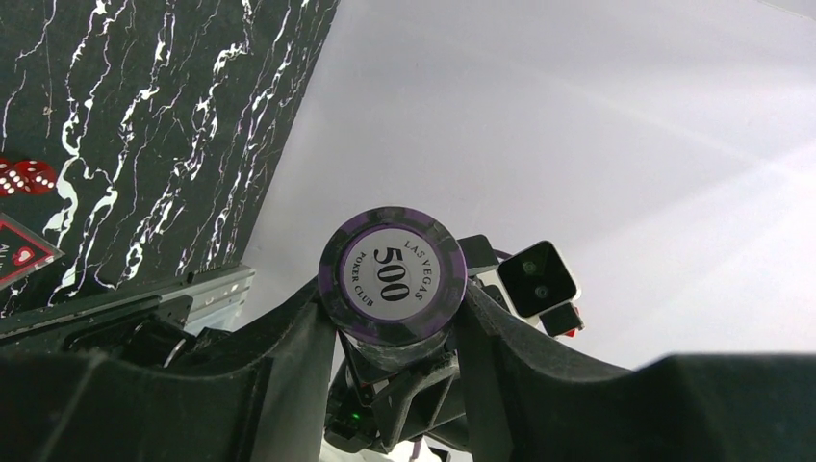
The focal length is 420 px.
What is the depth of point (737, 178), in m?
0.668
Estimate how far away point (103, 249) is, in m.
0.388
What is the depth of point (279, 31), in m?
0.531
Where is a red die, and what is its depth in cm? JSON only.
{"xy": [38, 173], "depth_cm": 28.1}
